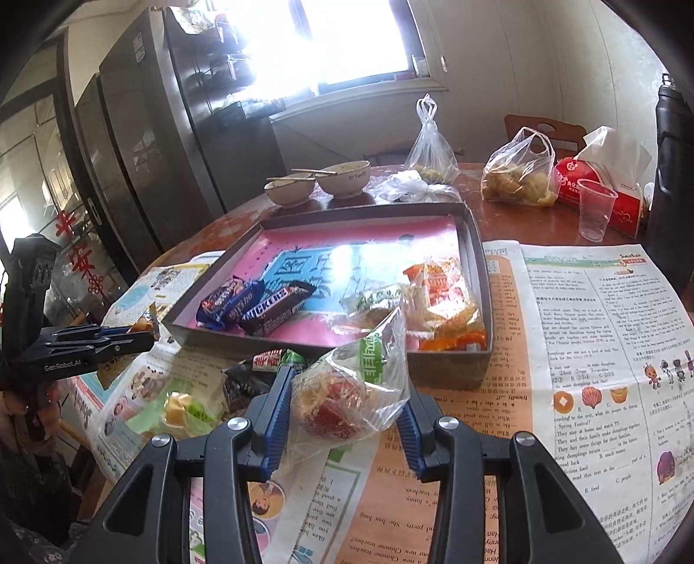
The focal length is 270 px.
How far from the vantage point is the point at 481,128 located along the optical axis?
3.086 feet

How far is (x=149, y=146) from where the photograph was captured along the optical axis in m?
0.71

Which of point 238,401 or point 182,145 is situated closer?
point 238,401

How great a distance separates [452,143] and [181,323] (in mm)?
1314

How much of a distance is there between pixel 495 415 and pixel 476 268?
0.422ft

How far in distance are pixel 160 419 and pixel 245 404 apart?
8.3 centimetres

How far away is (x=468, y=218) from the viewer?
0.881 ft

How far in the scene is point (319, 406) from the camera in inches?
3.59

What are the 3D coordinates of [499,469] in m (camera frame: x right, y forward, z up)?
(0.049, 0.061, -0.052)

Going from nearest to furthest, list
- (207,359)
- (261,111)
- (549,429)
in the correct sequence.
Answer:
(549,429), (207,359), (261,111)

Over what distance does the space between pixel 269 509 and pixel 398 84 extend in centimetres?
143.7

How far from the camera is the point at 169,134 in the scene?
2.175 feet

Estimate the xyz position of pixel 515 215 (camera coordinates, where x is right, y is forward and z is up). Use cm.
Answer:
(25.4, 32.1, 13.1)

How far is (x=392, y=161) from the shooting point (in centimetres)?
117.8

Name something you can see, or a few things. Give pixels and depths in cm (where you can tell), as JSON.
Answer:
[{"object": "red snack", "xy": [347, 391], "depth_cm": 9.1}, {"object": "red tissue pack", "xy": [627, 211]}]

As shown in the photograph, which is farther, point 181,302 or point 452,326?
point 181,302

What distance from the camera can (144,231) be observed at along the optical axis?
3.436 ft

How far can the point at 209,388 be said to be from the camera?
0.21 m
